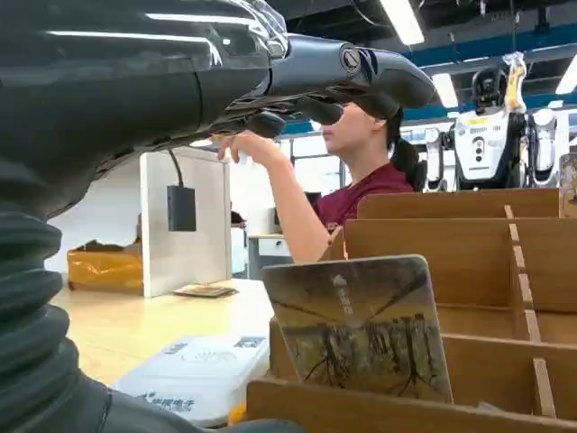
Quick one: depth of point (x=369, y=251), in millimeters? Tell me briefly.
From the lens, point (x=369, y=251) is about 279 mm away.
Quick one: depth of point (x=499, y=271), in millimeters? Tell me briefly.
From the lens, point (x=499, y=271) is about 239 mm away.
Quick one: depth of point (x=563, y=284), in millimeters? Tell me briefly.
From the lens, point (x=563, y=284) is about 219 mm away.
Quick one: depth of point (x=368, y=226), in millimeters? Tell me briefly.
From the lens, point (x=368, y=226) is about 277 mm away.
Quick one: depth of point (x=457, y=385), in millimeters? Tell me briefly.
From the lens, point (x=457, y=385) is about 147 mm away.
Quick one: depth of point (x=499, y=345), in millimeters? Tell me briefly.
From the lens, point (x=499, y=345) is about 140 mm away.
